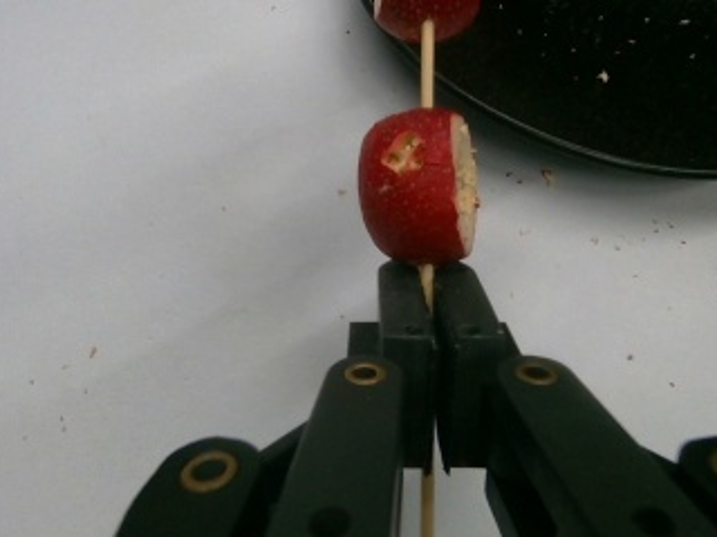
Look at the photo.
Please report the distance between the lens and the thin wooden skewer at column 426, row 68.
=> 3.8 in
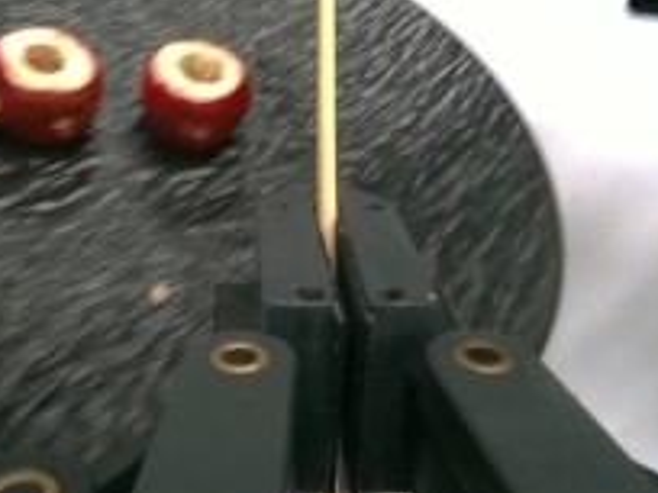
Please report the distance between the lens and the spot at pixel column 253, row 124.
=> 8.2 in
